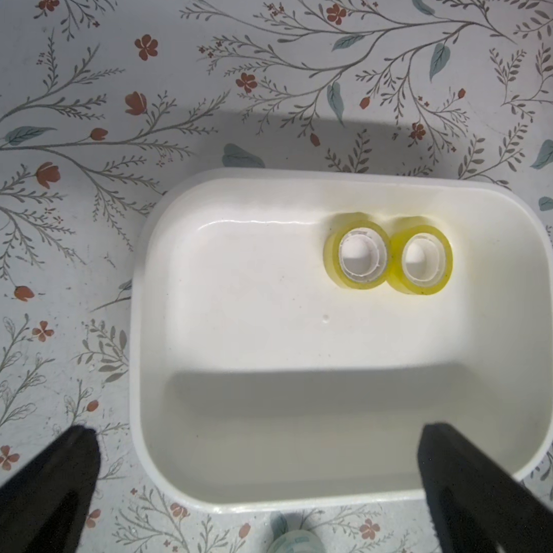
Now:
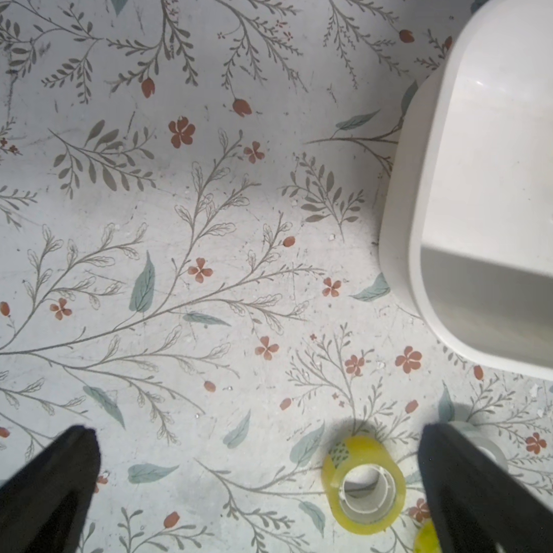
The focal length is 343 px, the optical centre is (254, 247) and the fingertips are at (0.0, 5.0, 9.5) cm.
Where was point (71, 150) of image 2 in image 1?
out of view
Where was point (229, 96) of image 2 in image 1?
[10, 286]
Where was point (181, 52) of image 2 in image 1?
out of view
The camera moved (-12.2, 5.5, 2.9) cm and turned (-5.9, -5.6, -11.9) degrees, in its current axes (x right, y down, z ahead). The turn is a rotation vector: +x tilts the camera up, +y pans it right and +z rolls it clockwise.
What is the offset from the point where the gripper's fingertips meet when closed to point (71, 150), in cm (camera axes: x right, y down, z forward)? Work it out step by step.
In image 1: out of view, so can't triangulate
Depth by eye ~ 20.7 cm
Right of the camera ~ -11.1 cm
Down from the camera ~ -5.5 cm
From the fingertips = (right, down, depth) - fingertips = (-11.1, -5.5, 20.7) - (0.0, 5.0, 9.5) = (-11.1, -10.5, 11.2) cm
If I closed now, would that point be between the fingertips? no
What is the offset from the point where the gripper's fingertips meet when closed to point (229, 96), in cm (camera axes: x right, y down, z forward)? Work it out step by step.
In image 1: (10, 286)
Lens distortion: small
Without the rotation = (10, 286) rotated by (5.9, 5.6, 11.9) degrees = (58, 205)
Disparity in x = 58 - 229 = -171 px
Pixels from centre = 58 - 254 = -196 px
Depth = (focal length * move right - pixels from centre * move ahead) / disparity = (343 * (-12.2) - (-196) * 2.9) / (-171) = (-4184.6 - (-568.4)) / (-171) = -3616.2 / (-171) = 21.1 cm
Right of the camera ~ -1.5 cm
Down from the camera ~ -8.7 cm
From the fingertips = (right, down, depth) - fingertips = (-1.5, -8.7, 21.1) - (0.0, 5.0, 9.5) = (-1.5, -13.7, 11.6) cm
If I closed now, would that point be between the fingertips? no
